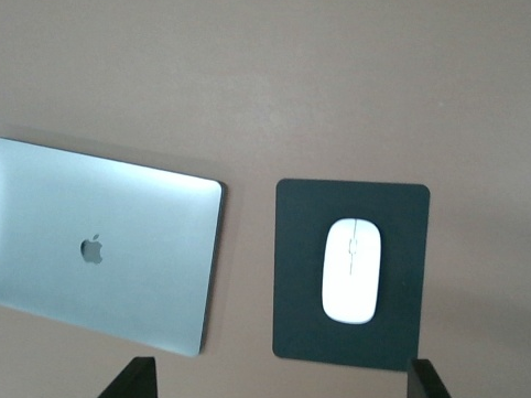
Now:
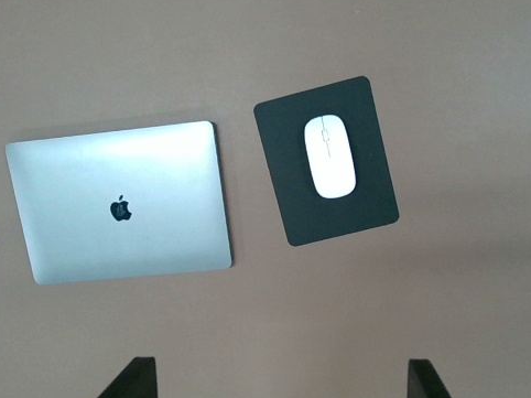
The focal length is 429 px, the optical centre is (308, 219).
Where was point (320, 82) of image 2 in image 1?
[367, 176]
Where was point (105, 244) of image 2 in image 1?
[64, 281]
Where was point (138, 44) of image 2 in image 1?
[164, 67]
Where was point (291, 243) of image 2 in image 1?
[276, 352]
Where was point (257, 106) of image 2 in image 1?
[282, 181]
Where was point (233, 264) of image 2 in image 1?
[200, 352]
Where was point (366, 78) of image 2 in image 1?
[427, 190]
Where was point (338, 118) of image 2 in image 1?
[376, 229]
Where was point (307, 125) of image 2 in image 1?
[336, 224]
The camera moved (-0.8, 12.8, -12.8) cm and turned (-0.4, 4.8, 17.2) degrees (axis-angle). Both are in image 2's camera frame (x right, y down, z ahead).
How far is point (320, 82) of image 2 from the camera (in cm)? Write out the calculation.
Match in image 1: (367, 176)
Lens distortion: small
Without the rotation = (367, 176) rotated by (0.4, -4.8, -17.2) degrees = (316, 163)
Shift in y = 163 − 82 = 81 px
Pixels from centre = 163 − 219 = -56 px
Depth = (focal length × move down − pixels from centre × move ahead) / shift = (429 × 12.8 − (-56) × (-12.8)) / 81 = (5491.2 − 716.8) / 81 = 4774.4 / 81 = 58.9 cm
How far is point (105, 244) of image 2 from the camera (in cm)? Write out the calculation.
Match in image 1: (64, 281)
Lens distortion: small
Without the rotation = (64, 281) rotated by (0.4, -4.8, -17.2) degrees = (46, 359)
Shift in y = 359 − 244 = 115 px
Pixels from centre = 359 − 219 = 140 px
Depth = (focal length × move down − pixels from centre × move ahead) / shift = (429 × 12.8 − 140 × (-12.8)) / 115 = (5491.2 − (-1792)) / 115 = 7283.2 / 115 = 63.3 cm
